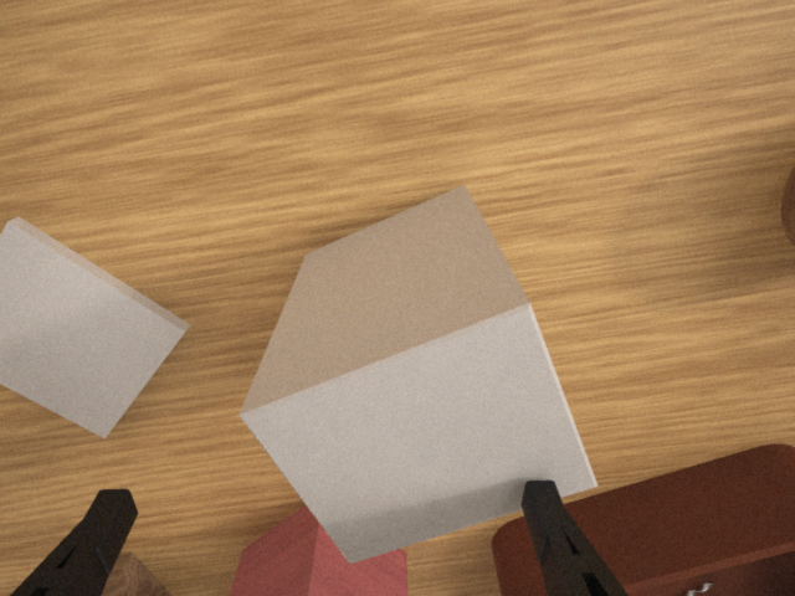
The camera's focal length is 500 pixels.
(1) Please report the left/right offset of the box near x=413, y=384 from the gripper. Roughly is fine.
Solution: That's 2 cm right.
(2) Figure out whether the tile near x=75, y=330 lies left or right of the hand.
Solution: It's left for the tile near x=75, y=330.
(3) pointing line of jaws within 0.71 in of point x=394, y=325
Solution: No
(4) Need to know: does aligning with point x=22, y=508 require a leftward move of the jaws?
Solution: Yes
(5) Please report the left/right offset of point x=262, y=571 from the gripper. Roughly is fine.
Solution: About 5 cm left, I think.
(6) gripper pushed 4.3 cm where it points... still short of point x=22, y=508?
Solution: Yes
